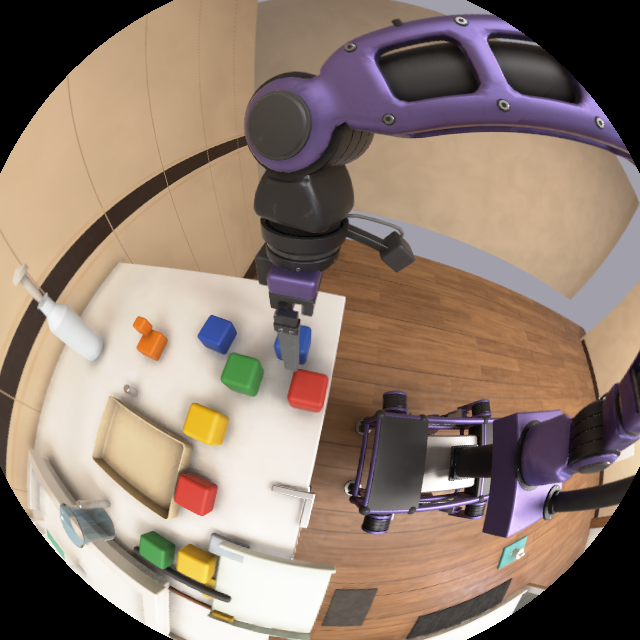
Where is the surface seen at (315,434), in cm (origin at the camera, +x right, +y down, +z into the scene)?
(-0.7, 16.6, 27.6)

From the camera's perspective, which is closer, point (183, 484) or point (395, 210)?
point (183, 484)

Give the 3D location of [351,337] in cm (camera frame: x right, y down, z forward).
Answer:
(20.8, 11.6, 138.6)

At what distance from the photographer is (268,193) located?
11.4 centimetres

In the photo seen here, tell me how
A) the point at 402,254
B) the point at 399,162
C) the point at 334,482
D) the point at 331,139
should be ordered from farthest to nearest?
1. the point at 399,162
2. the point at 334,482
3. the point at 402,254
4. the point at 331,139

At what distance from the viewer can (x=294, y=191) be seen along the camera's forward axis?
0.106 meters

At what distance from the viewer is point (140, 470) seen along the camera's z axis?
19.5 centimetres

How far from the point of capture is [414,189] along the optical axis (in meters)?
1.963

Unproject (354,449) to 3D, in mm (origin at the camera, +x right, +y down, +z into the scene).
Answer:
(187, 703, 993)

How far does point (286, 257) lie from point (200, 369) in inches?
10.88

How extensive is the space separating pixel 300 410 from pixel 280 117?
32.5 cm

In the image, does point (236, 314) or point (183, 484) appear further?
point (236, 314)

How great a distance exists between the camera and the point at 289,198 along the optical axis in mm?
111

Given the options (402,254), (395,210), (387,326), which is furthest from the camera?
(395,210)

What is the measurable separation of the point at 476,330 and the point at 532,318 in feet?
4.129

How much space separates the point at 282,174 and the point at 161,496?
43.4 centimetres

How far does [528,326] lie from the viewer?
5.192 ft

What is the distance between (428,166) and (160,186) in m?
2.436

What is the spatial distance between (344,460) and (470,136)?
9.986 feet

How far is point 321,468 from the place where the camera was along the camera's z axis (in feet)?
3.040

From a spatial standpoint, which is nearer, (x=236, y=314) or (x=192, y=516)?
(x=192, y=516)

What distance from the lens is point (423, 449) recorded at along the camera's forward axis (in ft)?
1.677

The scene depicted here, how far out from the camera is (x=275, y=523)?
0.193 meters
